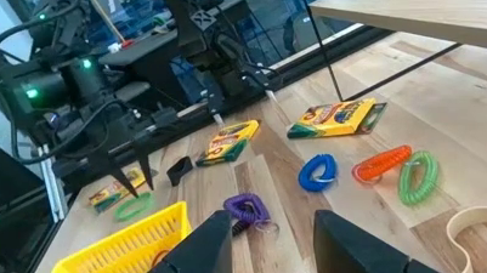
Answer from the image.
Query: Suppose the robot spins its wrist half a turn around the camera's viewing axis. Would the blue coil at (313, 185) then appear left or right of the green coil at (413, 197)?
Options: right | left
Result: right
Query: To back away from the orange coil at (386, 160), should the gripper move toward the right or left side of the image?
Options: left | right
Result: left
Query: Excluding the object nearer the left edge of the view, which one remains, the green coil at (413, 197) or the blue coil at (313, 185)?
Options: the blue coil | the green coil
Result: the green coil
